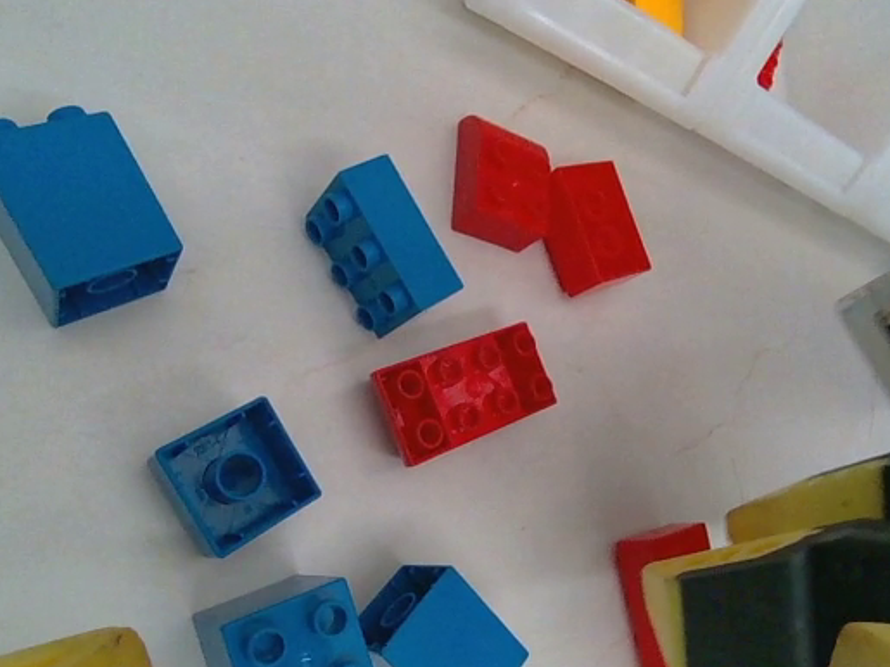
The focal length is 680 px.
Input: With y measured downward from the top of the image, whose center has the higher y number, the blue brick at <71, 206> or the lego at <232, 477>?
Output: The lego.
Input: If a robot asked for the leftmost of the lego at <232, 477> and the blue brick at <71, 206> picked the lego at <232, 477>, did it make a mistake?
Output: Yes.
Input: If one person said the blue brick at <71, 206> is left of the lego at <232, 477> and another said the lego at <232, 477> is left of the blue brick at <71, 206>, which claim would be right, the first claim or the second claim?
Output: The first claim.
